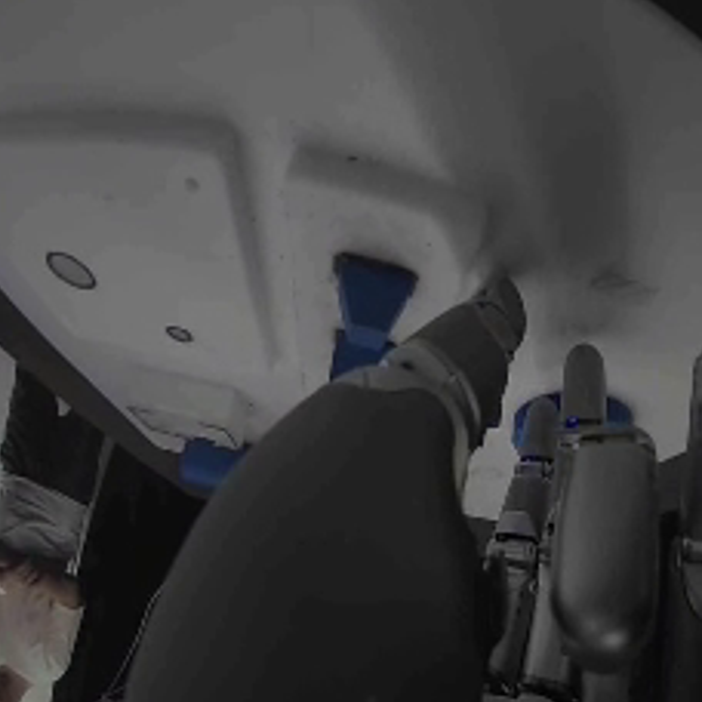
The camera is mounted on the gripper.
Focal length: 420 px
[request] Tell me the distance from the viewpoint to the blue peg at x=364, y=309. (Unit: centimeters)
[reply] 11.6 centimeters
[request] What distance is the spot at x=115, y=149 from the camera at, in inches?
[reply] 4.1 inches
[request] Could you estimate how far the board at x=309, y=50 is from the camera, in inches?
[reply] 3.3 inches
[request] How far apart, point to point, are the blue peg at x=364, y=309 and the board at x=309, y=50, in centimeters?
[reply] 5.4 centimeters
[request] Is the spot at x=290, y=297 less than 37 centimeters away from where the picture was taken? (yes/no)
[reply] yes
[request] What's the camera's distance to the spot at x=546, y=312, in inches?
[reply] 5.2 inches
